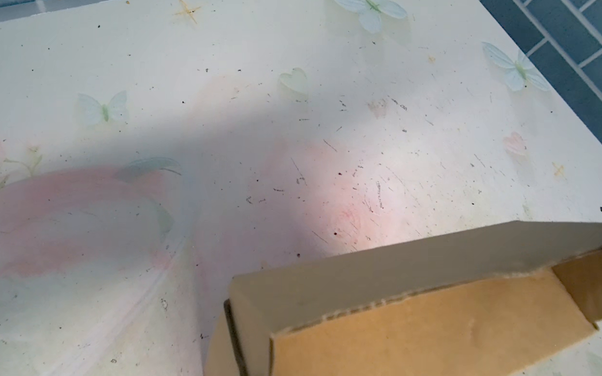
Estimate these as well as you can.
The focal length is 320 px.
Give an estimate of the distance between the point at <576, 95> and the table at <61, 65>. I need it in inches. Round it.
Around 29 in, point to point.
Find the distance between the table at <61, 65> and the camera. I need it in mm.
Roughly 277 mm.
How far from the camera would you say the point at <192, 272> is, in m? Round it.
Roughly 0.25 m from the viewpoint.
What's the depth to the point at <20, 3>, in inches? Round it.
Maybe 12 in.
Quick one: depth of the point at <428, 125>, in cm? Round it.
42 cm.
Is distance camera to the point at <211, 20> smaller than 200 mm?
Nope
